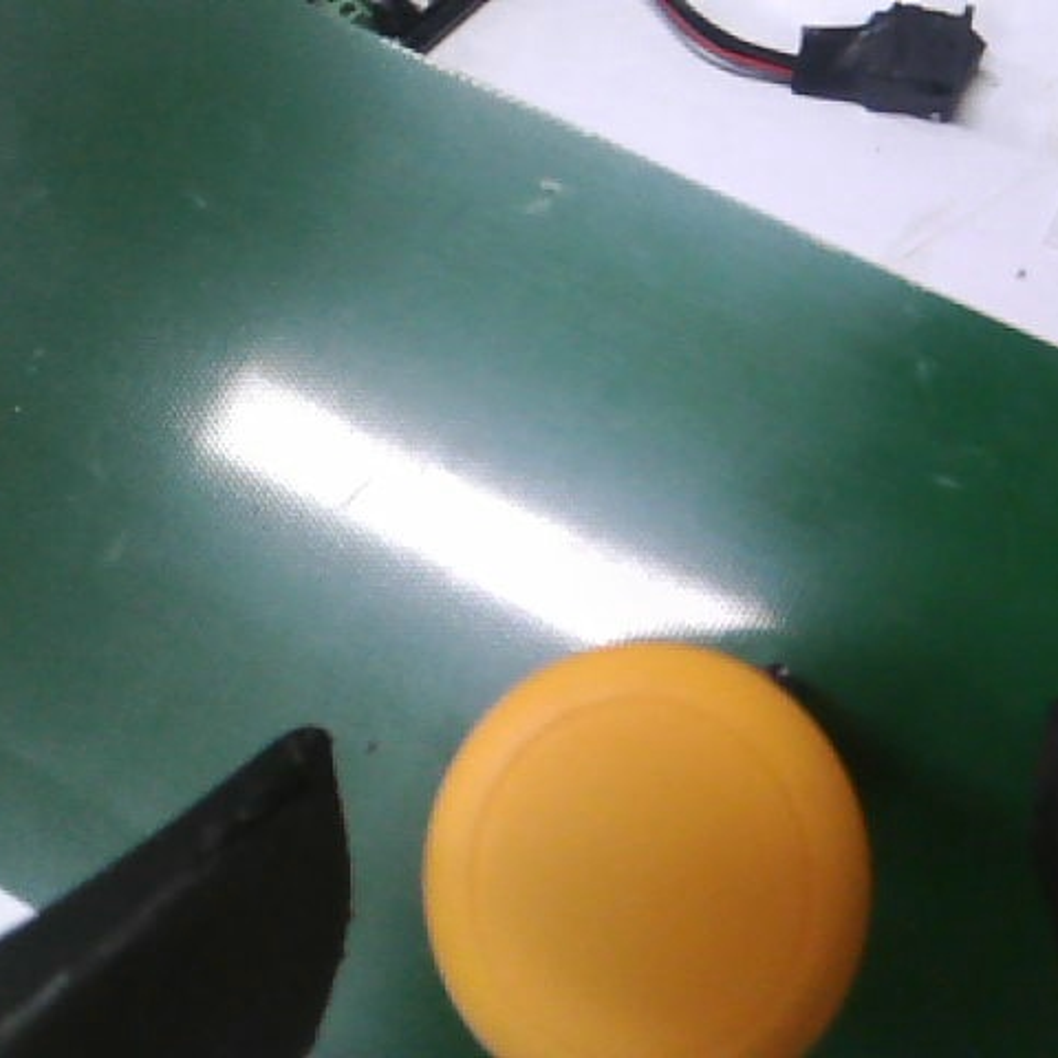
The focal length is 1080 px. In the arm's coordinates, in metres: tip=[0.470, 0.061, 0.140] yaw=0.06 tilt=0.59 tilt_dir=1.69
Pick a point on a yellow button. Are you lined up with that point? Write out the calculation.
Yellow button: pixel (646, 849)
Where the gripper would land: (706, 802)
Offset right in the picture ≈ -0.005 m
Offset up in the picture ≈ -0.005 m
Picture right, in the arm's axes = (cos(yaw), sin(yaw)) = (cos(0.06), sin(0.06)) = (0.998, 0.060)
Picture up, in the arm's axes = (-sin(yaw), cos(yaw)) = (-0.060, 0.998)
Move = offset right × picture right + offset up × picture up = -0.005 × (0.998, 0.060) + (-0.005) × (-0.060, 0.998) = (-0.005, -0.005) m
Goal = tip + move = (0.470, 0.061) + (-0.005, -0.005) = (0.465, 0.056) m
Length of the move = √((-0.005)² + (-0.005)²) = 0.007 m
Lined up (within 0.02 m)? 0.007 < 0.02, so yes
